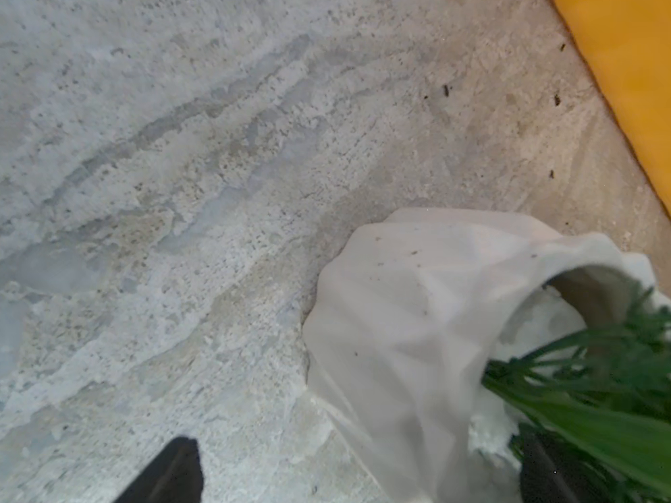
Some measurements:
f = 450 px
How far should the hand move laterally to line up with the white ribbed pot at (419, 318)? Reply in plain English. Seen from the wrist camera, the white ribbed pot at (419, 318) is offset from the fingertips by 1.3 cm to the right.
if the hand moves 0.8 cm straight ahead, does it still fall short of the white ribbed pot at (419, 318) yes
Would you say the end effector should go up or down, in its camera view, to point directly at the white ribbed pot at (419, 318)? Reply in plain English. For pointing at the white ribbed pot at (419, 318), the required shift in the wrist image is up.
